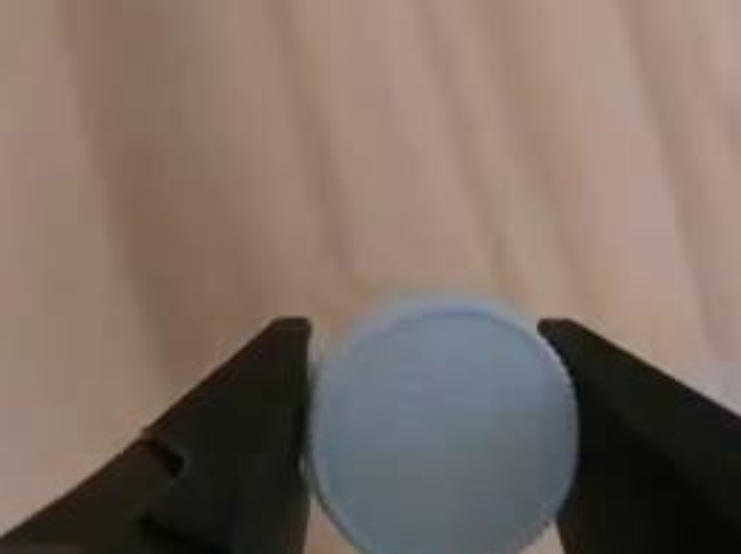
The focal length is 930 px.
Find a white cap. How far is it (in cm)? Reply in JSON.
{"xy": [440, 400], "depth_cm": 8.4}
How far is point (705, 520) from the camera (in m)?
0.065
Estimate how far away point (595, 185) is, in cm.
24.5
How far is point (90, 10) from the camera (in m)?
0.215
